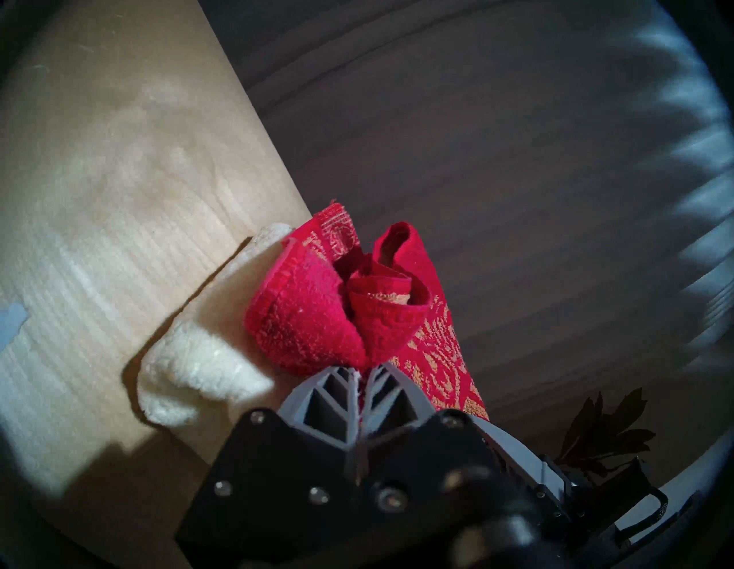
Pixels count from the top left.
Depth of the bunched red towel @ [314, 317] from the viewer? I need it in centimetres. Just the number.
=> 11.3
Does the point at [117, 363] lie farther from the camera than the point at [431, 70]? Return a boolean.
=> False
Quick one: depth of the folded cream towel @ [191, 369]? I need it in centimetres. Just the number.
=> 10.4
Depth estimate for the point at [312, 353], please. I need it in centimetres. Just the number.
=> 11.3
